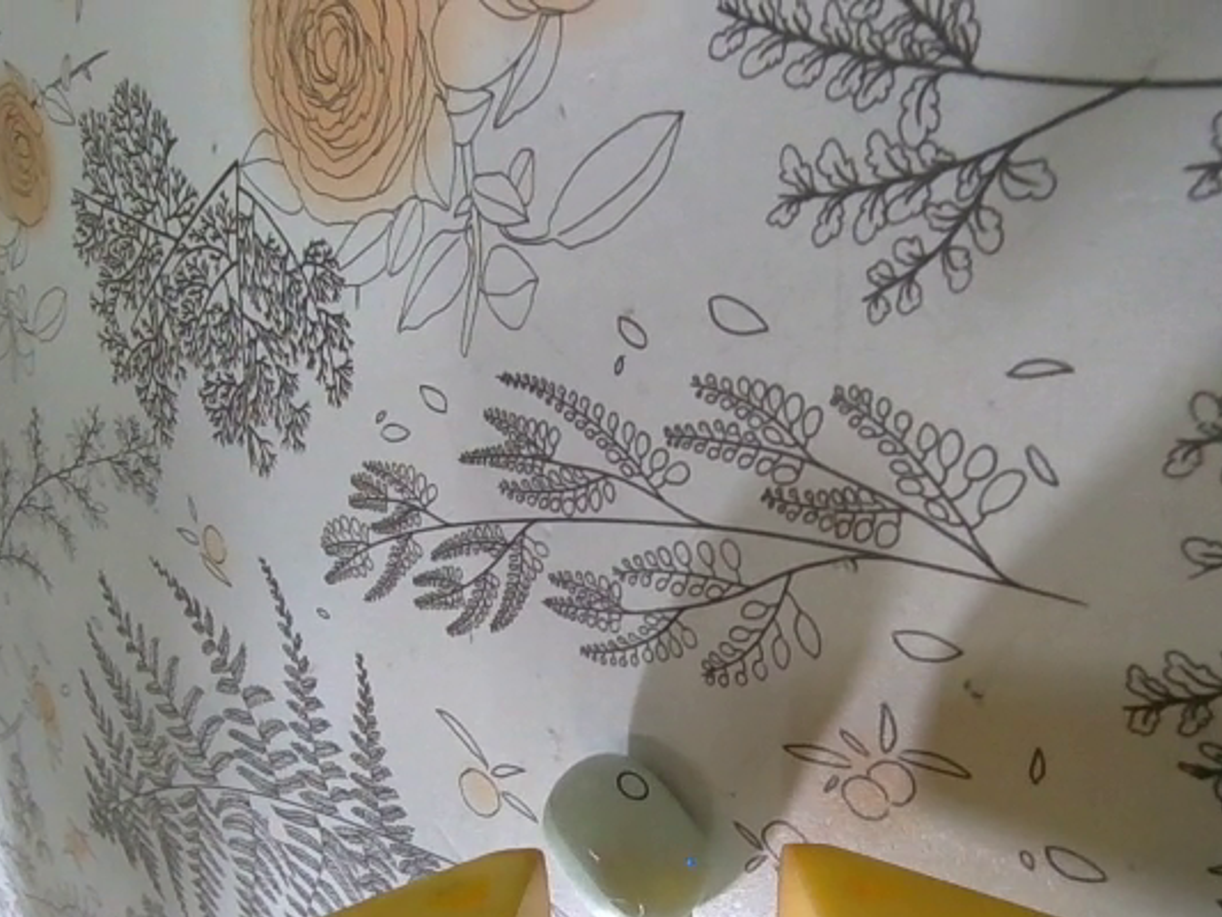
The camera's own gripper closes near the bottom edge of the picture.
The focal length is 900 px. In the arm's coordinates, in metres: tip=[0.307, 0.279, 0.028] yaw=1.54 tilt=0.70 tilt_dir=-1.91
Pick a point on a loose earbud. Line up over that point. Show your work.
Loose earbud: pixel (627, 844)
Going straight down, the gripper lands at: (740, 830)
Gap right in the image: about -0.007 m
Gap up in the image: about 0.001 m
Image right, in the arm's axes = (cos(yaw), sin(yaw)) = (cos(1.54), sin(1.54)) = (0.031, 1.000)
Image up, in the arm's axes = (-sin(yaw), cos(yaw)) = (-1.000, 0.031)
Move = gap right * image right + gap up * image up = -0.007 * (0.031, 1.000) + 0.001 * (-1.000, 0.031) = (-0.001, -0.007) m
New position = tip + move = (0.307, 0.279) + (-0.001, -0.007) = (0.306, 0.272) m
Distance to move = sqrt((-0.001)^2 + (-0.007)^2) = 0.007 m
Lined up before the move (within 0.02 m)? 0.007 < 0.02, so yes
